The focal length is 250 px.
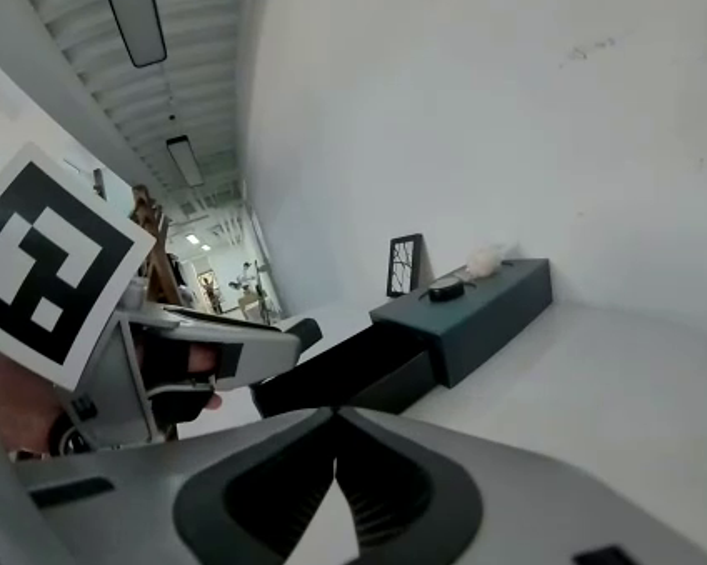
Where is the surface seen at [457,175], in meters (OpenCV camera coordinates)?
(0.188, -0.190, 0.418)

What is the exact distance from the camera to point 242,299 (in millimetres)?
3251

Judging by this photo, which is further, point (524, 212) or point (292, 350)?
point (524, 212)

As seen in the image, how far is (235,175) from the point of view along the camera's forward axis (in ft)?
9.775

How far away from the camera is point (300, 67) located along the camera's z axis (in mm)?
721

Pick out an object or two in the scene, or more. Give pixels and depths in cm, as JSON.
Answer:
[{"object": "drawer", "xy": [347, 369], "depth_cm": 34.2}]

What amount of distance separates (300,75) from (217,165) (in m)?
2.667

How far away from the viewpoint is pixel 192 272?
298.7 cm

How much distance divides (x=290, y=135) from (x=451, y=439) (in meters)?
1.227

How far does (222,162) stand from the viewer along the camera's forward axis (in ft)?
9.112

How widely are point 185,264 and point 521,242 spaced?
362.1cm

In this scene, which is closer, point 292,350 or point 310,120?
point 292,350

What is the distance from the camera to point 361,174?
680 mm

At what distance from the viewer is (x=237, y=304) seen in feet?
10.793

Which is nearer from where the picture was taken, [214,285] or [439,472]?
[439,472]

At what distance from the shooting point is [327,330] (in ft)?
1.884

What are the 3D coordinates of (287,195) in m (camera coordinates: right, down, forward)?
(-0.376, -0.503, 1.380)

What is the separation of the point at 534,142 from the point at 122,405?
465 millimetres
